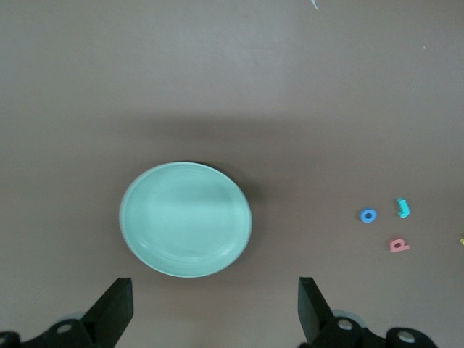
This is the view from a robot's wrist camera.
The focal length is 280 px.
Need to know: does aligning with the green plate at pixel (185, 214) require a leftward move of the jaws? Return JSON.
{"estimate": true}
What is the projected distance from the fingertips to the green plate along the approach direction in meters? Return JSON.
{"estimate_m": 0.284}
